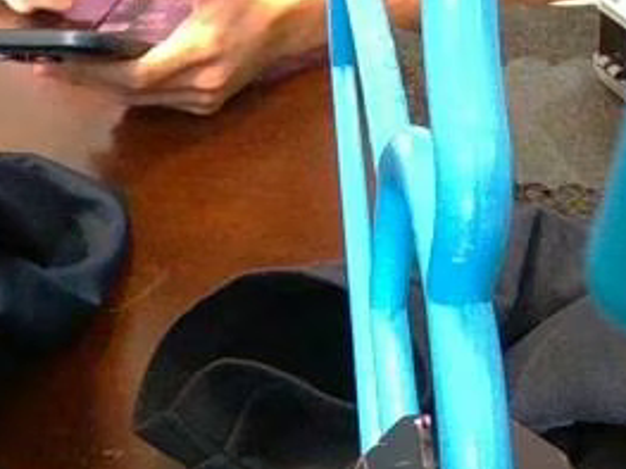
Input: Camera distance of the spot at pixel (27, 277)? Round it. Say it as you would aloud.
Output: thirty-six centimetres
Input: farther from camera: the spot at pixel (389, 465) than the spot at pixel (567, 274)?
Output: no
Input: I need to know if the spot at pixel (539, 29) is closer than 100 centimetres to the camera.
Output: yes
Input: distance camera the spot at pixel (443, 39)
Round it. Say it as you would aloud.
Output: nine centimetres
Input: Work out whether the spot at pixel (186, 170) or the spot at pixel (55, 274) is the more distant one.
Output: the spot at pixel (186, 170)
